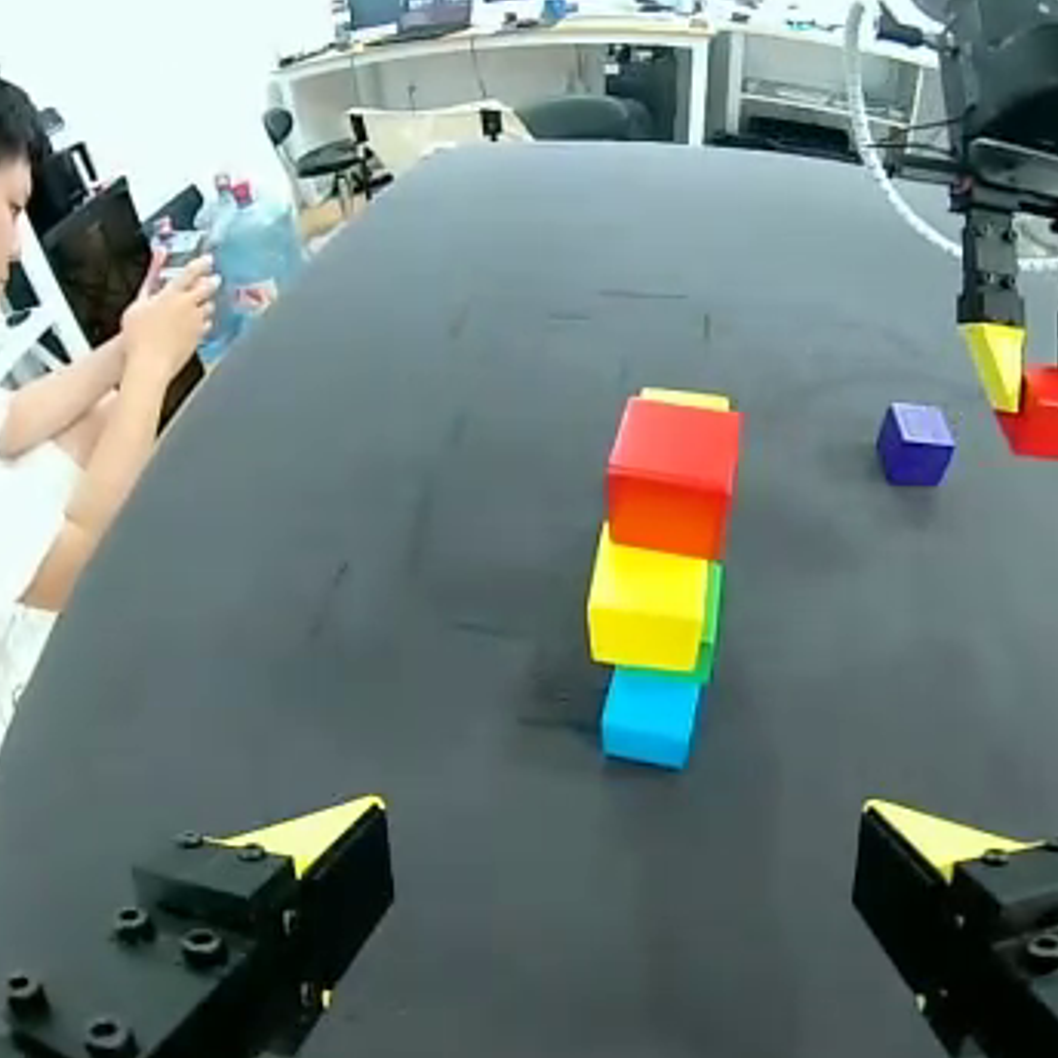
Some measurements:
- A shout from the camera bounces off each object. Which of the yellow cube located at (647, 598) or the purple cube located at (914, 438) sends its echo back slower?
- the purple cube
- Which side of the yellow cube located at (647, 598), left or right in the camera view, faces away from the purple cube located at (914, 438)?
- left
- Measuring horizontal pixel position from the image's left edge, is the yellow cube located at (647, 598) farther from that edge than the small red cube located at (1053, 419)?
- no
- Suppose a robot drags the purple cube located at (914, 438) a little to the left. Relative to the image, is that away from the centre or toward the centre?
- toward the centre
